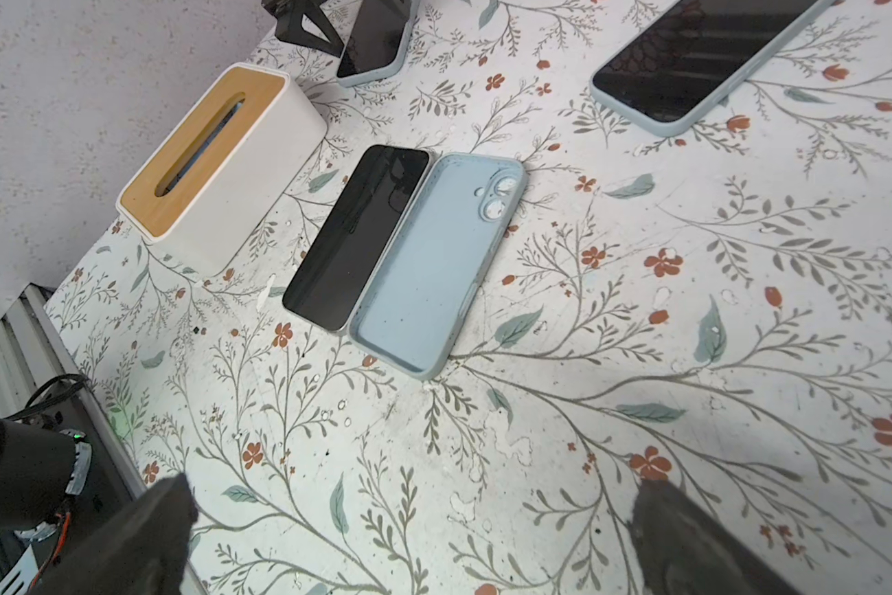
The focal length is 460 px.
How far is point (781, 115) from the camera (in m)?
0.260
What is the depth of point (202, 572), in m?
0.278
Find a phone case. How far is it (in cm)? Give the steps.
Pixel: (404, 321)
Endpoints: (387, 361), (491, 157)
Apparent span = √((491 - 387)² + (361 - 157)²) = 229 px
Actual span ≈ 15.4 cm
Depth = focal length × actual span / apparent span = 460 × 15.4 / 229 = 30.9 cm
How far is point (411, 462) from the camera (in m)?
0.255
